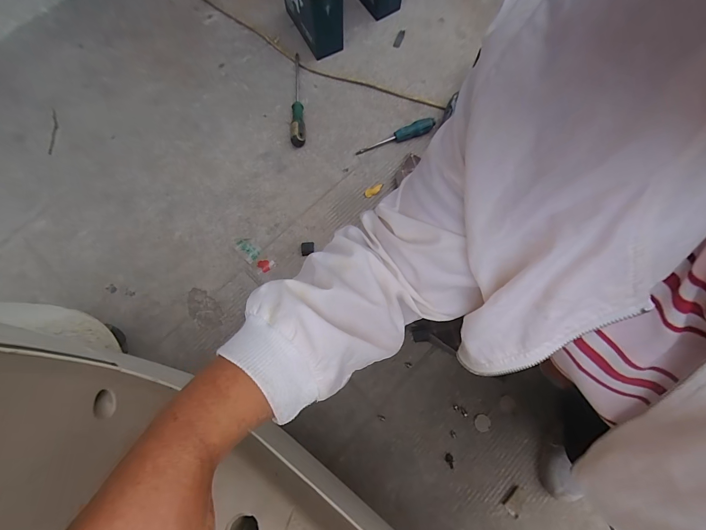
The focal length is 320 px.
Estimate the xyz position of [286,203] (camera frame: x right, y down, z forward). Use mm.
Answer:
(-150, -137, 717)

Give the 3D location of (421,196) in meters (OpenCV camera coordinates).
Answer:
(0.051, -0.051, 0.238)

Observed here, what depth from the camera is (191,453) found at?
159 millimetres

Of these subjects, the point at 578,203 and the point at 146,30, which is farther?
the point at 146,30

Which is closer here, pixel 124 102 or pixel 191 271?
pixel 191 271

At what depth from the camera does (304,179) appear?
2.398ft

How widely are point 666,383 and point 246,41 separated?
3.292 feet

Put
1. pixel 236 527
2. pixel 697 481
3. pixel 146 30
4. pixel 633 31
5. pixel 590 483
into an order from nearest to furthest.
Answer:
1. pixel 633 31
2. pixel 697 481
3. pixel 590 483
4. pixel 236 527
5. pixel 146 30

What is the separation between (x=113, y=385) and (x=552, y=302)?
34.9 cm

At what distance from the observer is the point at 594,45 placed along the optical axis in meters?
0.142

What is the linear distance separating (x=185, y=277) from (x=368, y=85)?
0.627 meters

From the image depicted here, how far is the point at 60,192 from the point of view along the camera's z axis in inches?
27.88

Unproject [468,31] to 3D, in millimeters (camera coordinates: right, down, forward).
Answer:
(323, -655, 896)

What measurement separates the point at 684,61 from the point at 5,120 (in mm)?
1142

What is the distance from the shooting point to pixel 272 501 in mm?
300

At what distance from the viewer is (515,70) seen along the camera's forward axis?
15.9 centimetres

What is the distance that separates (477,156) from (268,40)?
879 mm

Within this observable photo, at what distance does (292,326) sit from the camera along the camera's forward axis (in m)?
0.208

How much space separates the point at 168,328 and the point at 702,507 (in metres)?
0.735

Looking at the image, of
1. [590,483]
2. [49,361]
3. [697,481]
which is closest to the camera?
[697,481]

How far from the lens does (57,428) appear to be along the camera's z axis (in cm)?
23.2

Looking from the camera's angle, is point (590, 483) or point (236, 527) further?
point (236, 527)

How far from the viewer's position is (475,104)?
0.174 metres
